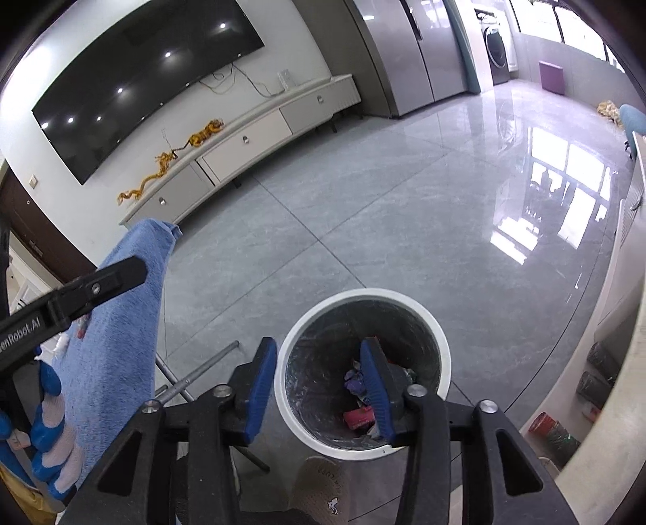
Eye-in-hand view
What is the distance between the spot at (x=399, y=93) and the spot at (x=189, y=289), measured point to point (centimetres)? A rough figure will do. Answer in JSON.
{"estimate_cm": 167}
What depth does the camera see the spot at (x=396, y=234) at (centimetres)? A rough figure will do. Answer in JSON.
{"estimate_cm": 79}
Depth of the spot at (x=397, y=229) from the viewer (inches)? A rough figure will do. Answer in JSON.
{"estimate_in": 31}
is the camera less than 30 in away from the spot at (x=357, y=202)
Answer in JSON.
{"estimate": false}
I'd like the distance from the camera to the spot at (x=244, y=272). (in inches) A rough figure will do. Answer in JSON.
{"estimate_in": 38}
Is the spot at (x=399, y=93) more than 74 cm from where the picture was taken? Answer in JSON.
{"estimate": true}
